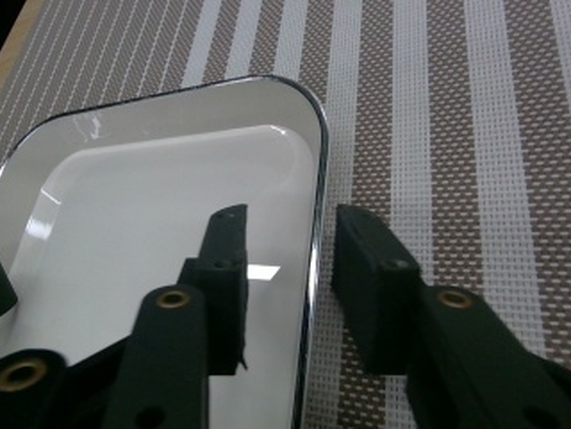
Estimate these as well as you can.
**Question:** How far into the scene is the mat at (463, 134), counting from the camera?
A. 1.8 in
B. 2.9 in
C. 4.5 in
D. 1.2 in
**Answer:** C

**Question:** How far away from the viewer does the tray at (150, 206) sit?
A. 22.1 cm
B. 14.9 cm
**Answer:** B

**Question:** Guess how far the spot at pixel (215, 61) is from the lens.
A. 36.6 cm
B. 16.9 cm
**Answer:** B

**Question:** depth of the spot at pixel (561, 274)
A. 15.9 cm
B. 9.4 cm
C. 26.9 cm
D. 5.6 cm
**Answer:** B

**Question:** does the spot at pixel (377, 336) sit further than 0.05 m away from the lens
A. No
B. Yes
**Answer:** B

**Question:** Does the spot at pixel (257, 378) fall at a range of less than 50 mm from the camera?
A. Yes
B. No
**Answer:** B

